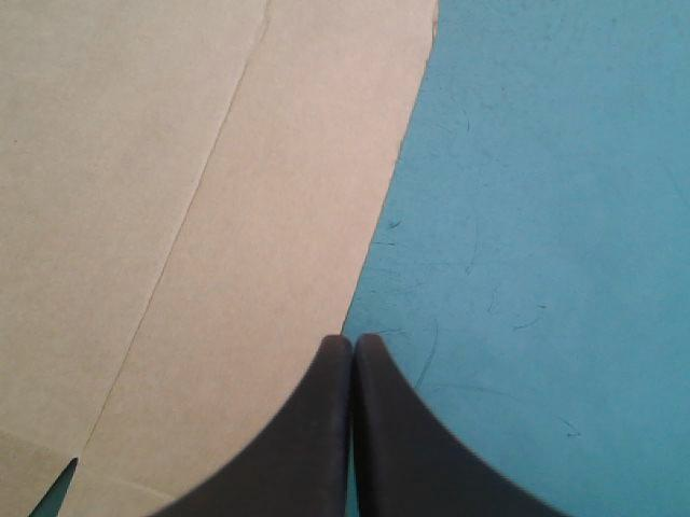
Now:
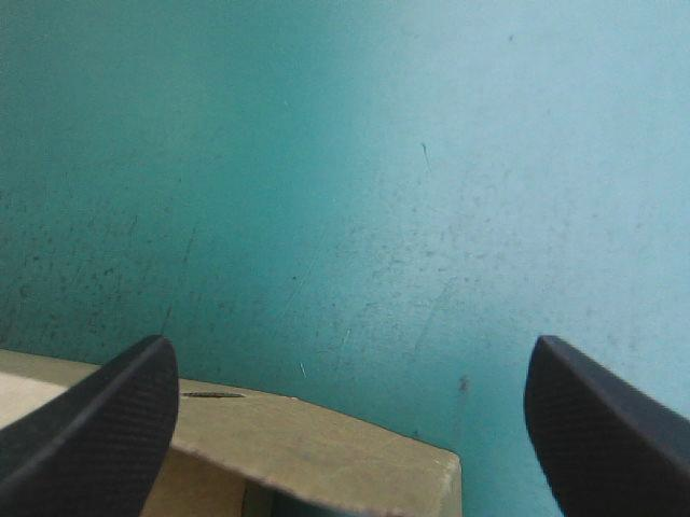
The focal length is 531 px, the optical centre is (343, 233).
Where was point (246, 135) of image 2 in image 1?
out of view
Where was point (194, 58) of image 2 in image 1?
out of view
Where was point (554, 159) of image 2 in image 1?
out of view
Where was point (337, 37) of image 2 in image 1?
out of view
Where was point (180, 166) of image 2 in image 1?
out of view
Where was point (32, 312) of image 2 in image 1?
out of view
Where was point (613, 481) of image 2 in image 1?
on the gripper
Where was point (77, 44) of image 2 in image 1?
out of view
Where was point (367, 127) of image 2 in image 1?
out of view
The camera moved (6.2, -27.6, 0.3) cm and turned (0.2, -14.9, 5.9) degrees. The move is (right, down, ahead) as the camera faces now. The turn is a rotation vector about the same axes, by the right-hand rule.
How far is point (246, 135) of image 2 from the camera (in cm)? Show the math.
Match in image 1: out of view, so can't triangulate
Depth ≈ 37.3 cm
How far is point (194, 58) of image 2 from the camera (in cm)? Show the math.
Match in image 1: out of view, so can't triangulate
Depth ≈ 39.7 cm
